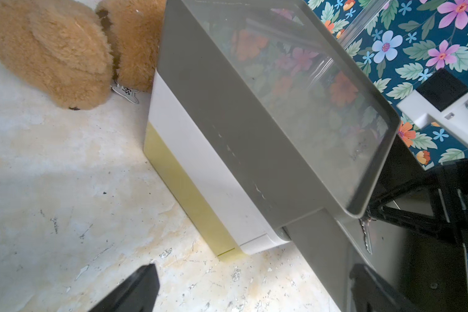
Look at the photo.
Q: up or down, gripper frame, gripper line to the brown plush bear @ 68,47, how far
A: 88 mm up
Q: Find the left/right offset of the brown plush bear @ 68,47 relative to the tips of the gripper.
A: 190 mm to the left
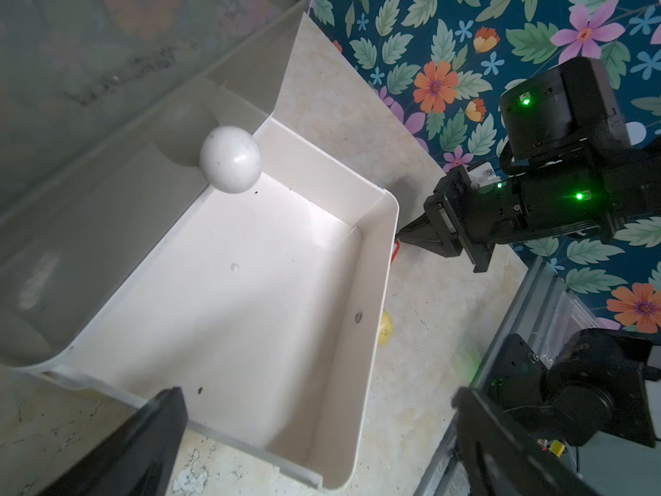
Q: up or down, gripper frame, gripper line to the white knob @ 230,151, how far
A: 64 mm up
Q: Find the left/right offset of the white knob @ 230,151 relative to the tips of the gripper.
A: 41 mm to the left
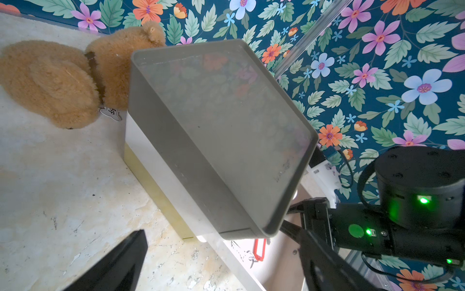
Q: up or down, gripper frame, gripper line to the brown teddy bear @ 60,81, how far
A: 65 mm up
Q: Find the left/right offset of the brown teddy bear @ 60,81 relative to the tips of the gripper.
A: 205 mm to the left
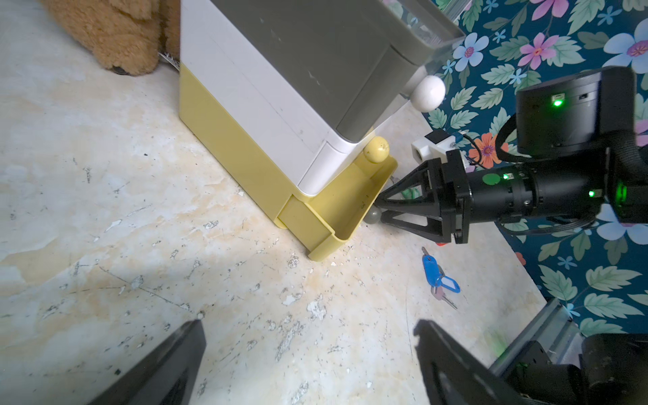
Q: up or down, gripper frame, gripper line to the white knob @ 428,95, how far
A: 79 mm up
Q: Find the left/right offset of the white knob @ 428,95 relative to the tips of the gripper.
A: 102 mm to the right
